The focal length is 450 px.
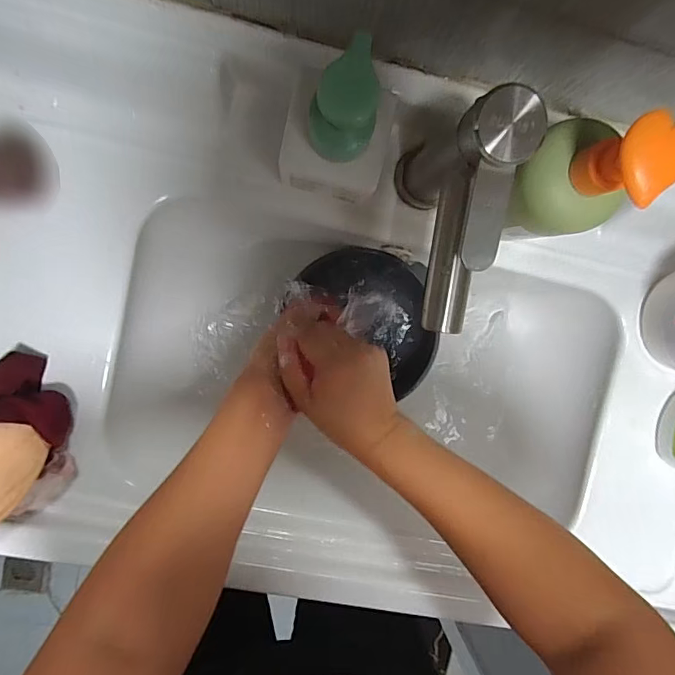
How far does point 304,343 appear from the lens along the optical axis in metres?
0.340

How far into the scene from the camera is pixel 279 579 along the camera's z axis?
1.333 feet

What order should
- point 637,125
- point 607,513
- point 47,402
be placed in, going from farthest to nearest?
point 607,513 → point 47,402 → point 637,125

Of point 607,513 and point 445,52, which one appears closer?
point 445,52

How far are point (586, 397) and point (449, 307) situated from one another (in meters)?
0.261

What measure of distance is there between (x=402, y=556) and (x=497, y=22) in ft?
1.452

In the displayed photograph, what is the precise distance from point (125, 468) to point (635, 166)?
0.450 m

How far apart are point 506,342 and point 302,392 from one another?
0.299 metres

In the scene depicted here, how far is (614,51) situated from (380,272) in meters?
0.268

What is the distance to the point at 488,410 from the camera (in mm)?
542

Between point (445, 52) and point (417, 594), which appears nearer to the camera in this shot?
point (445, 52)

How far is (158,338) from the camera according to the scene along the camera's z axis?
1.484ft

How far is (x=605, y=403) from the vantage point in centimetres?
46.0

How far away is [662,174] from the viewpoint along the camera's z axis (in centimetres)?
23.3

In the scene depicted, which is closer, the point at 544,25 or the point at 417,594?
the point at 544,25

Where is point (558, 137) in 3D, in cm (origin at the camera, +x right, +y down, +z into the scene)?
(14.0, -12.6, 28.7)

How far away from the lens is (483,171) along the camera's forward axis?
253 millimetres

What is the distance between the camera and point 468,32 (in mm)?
299

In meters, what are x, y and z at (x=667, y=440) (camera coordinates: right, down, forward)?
(0.320, 0.100, 0.441)

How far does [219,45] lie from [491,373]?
430 millimetres

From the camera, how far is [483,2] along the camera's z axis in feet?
0.885

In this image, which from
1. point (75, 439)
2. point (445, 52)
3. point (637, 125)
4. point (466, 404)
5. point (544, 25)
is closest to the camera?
point (637, 125)

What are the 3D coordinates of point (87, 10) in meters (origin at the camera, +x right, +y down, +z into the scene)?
(-0.184, -0.240, 0.334)
